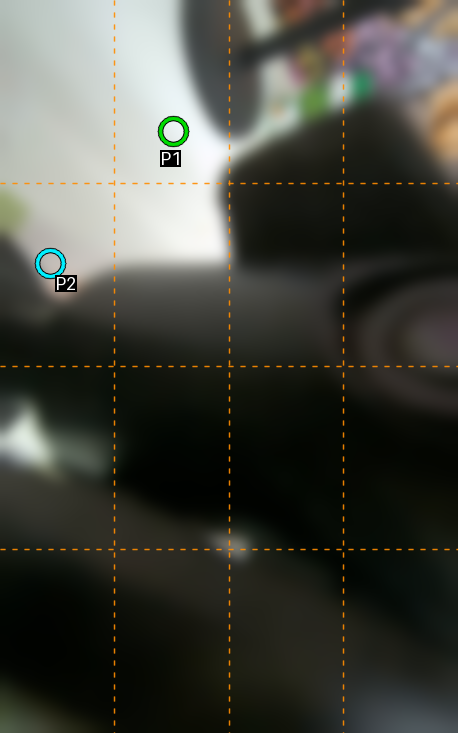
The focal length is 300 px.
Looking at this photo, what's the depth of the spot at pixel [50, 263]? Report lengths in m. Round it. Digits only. 0.15
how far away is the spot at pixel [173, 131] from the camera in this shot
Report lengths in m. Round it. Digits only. 0.22
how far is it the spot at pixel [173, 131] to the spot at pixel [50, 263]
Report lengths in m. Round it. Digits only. 0.15
